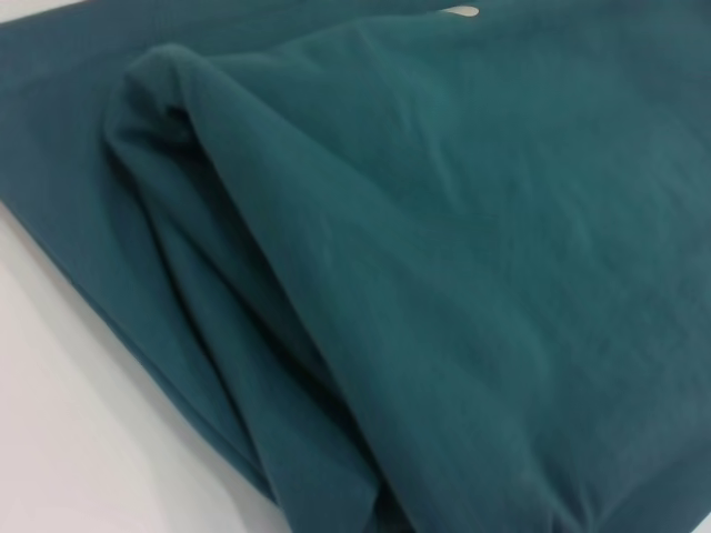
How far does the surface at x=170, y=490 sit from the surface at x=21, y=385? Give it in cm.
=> Around 4.7 cm.
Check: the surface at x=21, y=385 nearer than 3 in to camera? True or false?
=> False.
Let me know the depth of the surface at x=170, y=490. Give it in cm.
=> Around 17.7 cm.
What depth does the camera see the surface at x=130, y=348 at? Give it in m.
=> Around 0.188 m.
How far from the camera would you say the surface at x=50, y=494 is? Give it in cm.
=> Around 16.6 cm.
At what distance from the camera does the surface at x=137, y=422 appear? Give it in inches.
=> Around 7.2 in.
